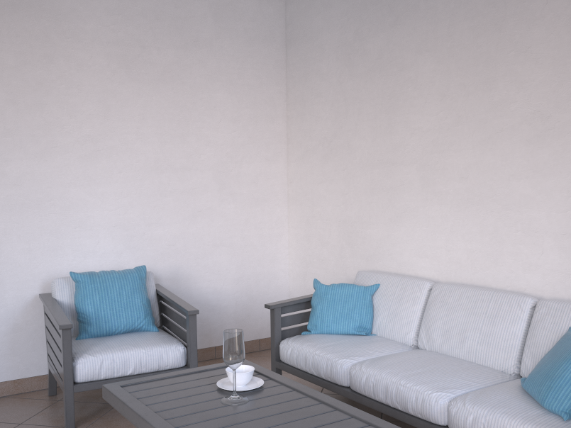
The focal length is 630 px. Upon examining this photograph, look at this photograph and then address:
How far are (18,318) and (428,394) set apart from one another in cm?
266

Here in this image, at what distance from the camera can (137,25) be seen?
4419 millimetres

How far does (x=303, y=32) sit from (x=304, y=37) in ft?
0.13

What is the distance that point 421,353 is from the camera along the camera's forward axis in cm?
335

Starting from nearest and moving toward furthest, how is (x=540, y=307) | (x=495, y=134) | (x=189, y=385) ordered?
1. (x=189, y=385)
2. (x=540, y=307)
3. (x=495, y=134)

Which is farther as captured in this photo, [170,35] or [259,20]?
[259,20]

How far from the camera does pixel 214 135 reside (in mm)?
4770

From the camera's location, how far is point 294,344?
12.2ft

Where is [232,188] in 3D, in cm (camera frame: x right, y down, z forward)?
(-41, -19, 487)

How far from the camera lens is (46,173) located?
4101mm

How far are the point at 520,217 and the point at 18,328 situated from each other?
3132 millimetres

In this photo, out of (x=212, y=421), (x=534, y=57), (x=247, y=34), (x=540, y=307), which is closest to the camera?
(x=212, y=421)

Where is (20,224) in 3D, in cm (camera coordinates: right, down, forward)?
(-170, 7, 402)

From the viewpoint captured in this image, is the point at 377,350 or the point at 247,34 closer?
the point at 377,350

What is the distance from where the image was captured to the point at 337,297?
3881 mm

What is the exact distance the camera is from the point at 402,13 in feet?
13.1

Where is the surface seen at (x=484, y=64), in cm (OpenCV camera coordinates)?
(109, -82, 349)

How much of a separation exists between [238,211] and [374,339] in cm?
168

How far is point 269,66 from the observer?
5022 millimetres

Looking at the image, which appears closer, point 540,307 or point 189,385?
point 189,385

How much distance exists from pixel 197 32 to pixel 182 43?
6.1 inches

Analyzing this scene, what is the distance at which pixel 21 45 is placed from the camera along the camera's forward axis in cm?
400

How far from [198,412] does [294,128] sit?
121 inches
